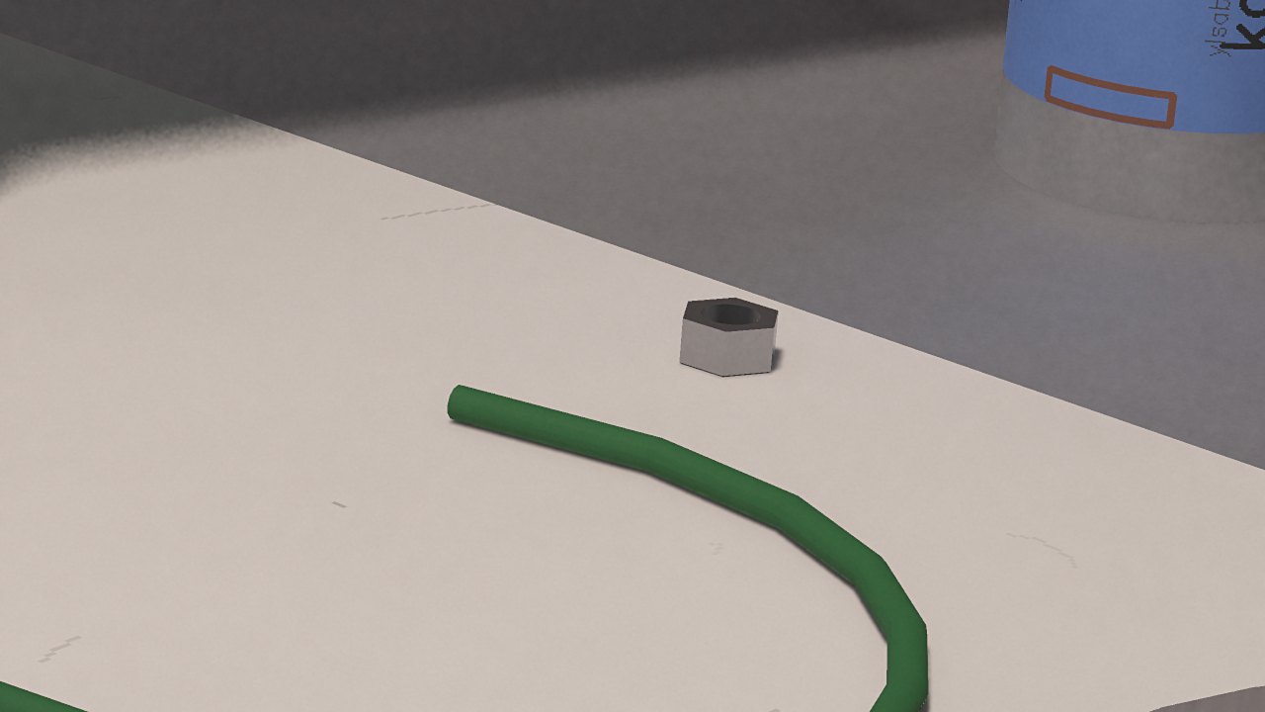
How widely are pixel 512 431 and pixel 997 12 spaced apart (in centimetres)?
25.3

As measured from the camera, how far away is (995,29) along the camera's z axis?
726mm

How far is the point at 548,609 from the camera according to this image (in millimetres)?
462

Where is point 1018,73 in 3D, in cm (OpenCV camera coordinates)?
(6.3, -4.6, 63.5)

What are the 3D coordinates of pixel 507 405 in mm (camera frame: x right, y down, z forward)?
(-16, 7, 512)

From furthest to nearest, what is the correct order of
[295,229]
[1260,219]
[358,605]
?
[1260,219] → [295,229] → [358,605]

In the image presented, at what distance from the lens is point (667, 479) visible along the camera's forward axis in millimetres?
501

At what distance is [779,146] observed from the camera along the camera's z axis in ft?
2.121

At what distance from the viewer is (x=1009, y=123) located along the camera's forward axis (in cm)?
63.9

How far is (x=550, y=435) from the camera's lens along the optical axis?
509 mm

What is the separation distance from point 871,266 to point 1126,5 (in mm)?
63

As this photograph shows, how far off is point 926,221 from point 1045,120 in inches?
1.19

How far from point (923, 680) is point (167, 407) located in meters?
0.123

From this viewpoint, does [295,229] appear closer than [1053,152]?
Yes

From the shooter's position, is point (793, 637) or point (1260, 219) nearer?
point (793, 637)

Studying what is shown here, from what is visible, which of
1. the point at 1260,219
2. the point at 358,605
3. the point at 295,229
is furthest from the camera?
the point at 1260,219

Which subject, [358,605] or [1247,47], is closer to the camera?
[358,605]

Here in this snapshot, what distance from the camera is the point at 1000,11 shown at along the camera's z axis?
29.08 inches

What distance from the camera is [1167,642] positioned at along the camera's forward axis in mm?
466

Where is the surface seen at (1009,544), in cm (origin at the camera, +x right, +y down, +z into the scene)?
(4.8, 2.4, 49.1)

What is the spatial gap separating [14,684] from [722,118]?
0.833 feet

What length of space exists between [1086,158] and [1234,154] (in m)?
0.024

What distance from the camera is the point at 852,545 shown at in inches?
18.70
